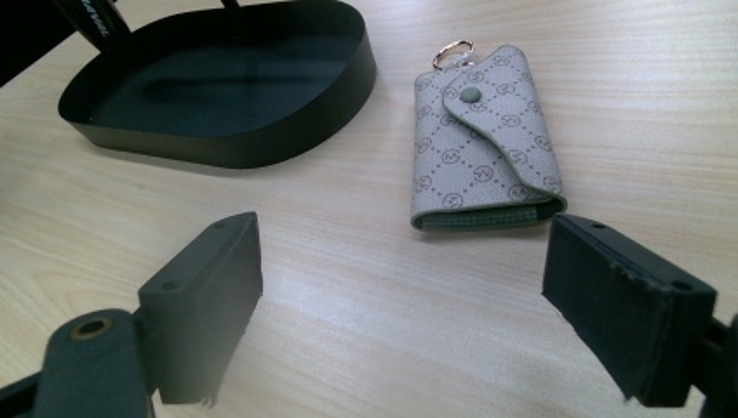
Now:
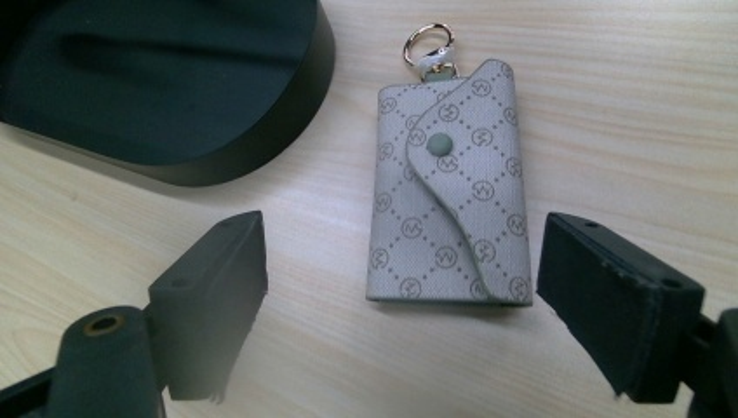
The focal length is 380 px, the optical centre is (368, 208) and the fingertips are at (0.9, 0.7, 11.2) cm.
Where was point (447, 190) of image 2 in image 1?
[480, 121]
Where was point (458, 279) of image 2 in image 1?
[496, 188]
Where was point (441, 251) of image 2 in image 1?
[478, 170]
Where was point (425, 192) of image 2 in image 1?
[460, 129]
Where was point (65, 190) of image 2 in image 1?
[134, 183]
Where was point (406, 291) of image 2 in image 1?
[449, 204]
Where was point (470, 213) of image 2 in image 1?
[502, 133]
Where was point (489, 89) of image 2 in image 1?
[508, 62]
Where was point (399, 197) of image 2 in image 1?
[438, 138]
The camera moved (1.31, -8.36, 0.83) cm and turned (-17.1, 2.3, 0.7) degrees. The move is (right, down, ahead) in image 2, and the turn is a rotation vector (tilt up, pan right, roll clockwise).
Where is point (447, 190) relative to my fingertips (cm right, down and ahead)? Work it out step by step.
Same point in image 1: (480, 121)
Lens distortion: small
Corrected for the turn = (480, 121) rotated by (17.1, -2.3, -0.7) degrees = (474, -11)
Parallax in y = -11 - 190 = -201 px
Pixels from centre = -11 - 208 = -219 px
Depth = (focal length × move down - pixels from centre × move ahead) / parallax = (380 × (-8.36) - (-219) × 0.83) / (-201) = (-3176.8 - (-181.77)) / (-201) = -2995.03 / (-201) = 14.9 cm
Right of the camera = (x - centre x) × depth / focal length = (447 - 368) × 14.9 / 380 = 3.1 cm
Down from the camera = (y - centre y) × depth / focal length = (190 - 208) × 14.9 / 380 = -0.7 cm
From the fingertips = (right, down, depth) - fingertips = (3.1, -0.7, 14.9) - (0.9, 0.7, 11.2) = (2.2, -1.4, 3.7) cm
Between the fingers? no
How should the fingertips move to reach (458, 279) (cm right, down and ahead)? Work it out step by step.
Same point in image 1: (496, 188)
Lens distortion: small
Corrected for the turn = (496, 188) rotated by (17.1, -2.3, -0.7) degrees = (486, 68)
Parallax in y = 68 - 279 = -211 px
Pixels from centre = 68 - 208 = -140 px
Depth = (focal length × move down - pixels from centre × move ahead) / parallax = (380 × (-8.36) - (-140) × 0.83) / (-211) = (-3176.8 - (-116.2)) / (-211) = -3060.6 / (-211) = 14.5 cm
Right of the camera = (x - centre x) × depth / focal length = (458 - 368) × 14.5 / 380 = 3.4 cm
Down from the camera = (y - centre y) × depth / focal length = (279 - 208) × 14.5 / 380 = 2.7 cm
From the fingertips = (right, down, depth) - fingertips = (3.4, 2.7, 14.5) - (0.9, 0.7, 11.2) = (2.5, 2.0, 3.3) cm
Between the fingers? no
